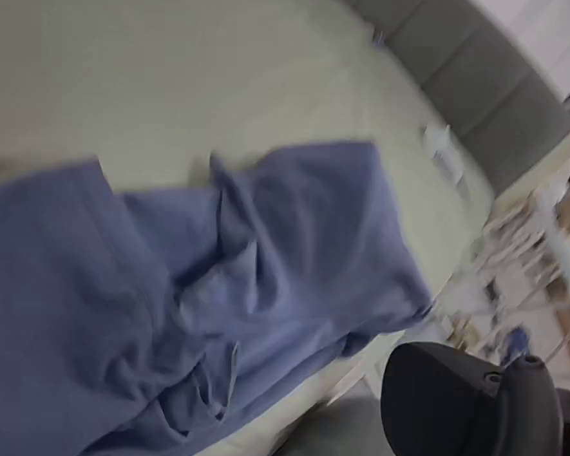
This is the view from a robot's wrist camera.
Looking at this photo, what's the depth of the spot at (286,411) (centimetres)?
25 centimetres.
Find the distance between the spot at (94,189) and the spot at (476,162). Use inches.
35 inches.
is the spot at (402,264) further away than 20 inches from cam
No.
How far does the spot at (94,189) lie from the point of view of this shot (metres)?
0.19 metres.
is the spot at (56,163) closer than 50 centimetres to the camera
Yes.
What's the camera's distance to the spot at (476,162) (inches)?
33 inches.
